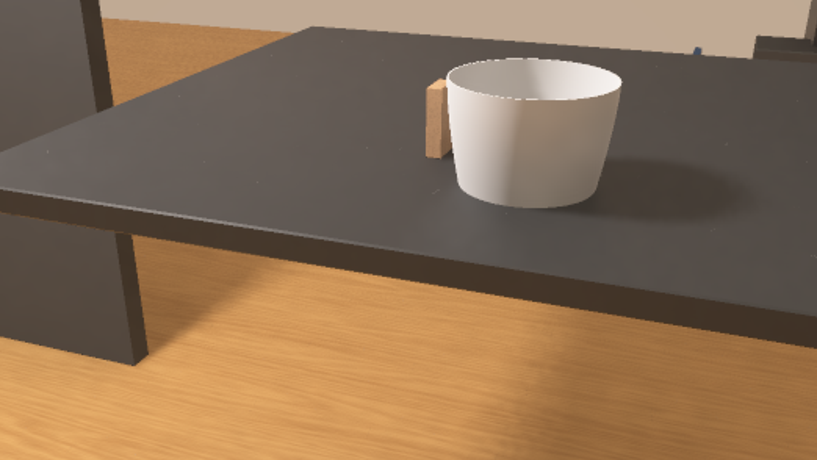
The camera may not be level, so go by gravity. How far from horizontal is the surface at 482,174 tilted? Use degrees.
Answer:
80°
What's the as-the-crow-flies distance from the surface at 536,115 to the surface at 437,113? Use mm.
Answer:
186 mm
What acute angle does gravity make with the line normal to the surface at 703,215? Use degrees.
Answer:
0°
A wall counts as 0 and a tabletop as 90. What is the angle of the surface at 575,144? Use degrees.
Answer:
7°
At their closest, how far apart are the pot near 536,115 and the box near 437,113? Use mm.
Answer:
32 mm
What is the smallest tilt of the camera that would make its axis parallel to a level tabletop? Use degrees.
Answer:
23°
